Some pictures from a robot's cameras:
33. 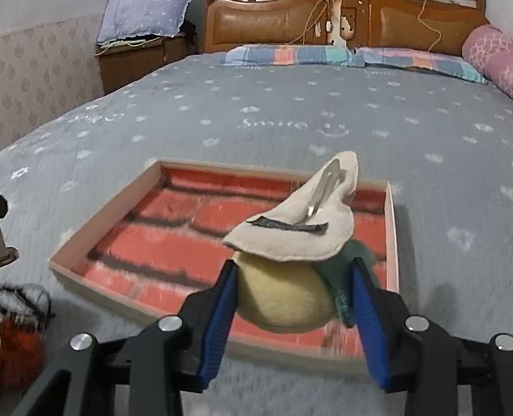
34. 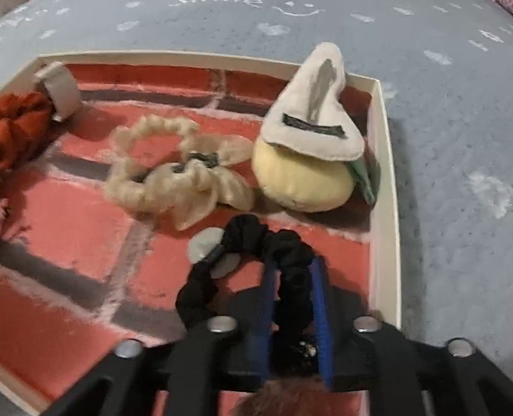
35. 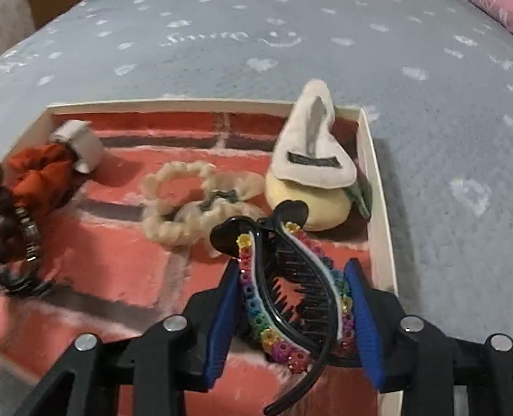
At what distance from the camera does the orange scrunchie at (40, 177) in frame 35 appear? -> I'd estimate 0.196 m.
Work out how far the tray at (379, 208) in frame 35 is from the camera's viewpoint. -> 0.175 m, roughly.
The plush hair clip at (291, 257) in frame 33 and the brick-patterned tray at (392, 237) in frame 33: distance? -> I'd say 0.213 m.
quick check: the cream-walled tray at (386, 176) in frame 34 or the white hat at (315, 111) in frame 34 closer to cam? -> the cream-walled tray
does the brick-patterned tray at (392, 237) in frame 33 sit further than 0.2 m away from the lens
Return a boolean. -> true
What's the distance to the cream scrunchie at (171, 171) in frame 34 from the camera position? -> About 0.149 m from the camera.
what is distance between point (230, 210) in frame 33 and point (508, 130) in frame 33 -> About 0.711 m.
